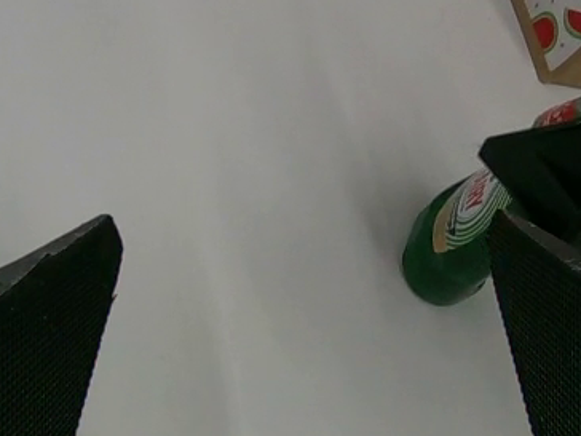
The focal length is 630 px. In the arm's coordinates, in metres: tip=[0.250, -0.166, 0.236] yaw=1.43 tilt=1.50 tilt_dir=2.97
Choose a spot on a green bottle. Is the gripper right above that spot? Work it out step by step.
Green bottle: pixel (444, 262)
Spot straight below the gripper: (162, 423)
Offset right in the image ≈ 0.155 m
Offset up in the image ≈ 0.097 m
Image right, in the arm's axes = (cos(yaw), sin(yaw)) = (cos(1.43), sin(1.43)) = (0.140, 0.990)
Image up, in the arm's axes = (-sin(yaw), cos(yaw)) = (-0.990, 0.140)
Move = offset right · image right + offset up · image up = 0.155 · (0.140, 0.990) + 0.097 · (-0.990, 0.140) = (-0.074, 0.167) m
Goal = tip + move = (0.250, -0.166) + (-0.074, 0.167) = (0.176, 0.001) m
Length of the move = √((-0.074)² + 0.167²) = 0.183 m
Lined up (within 0.02 m)? 0.183 ≥ 0.02, so no
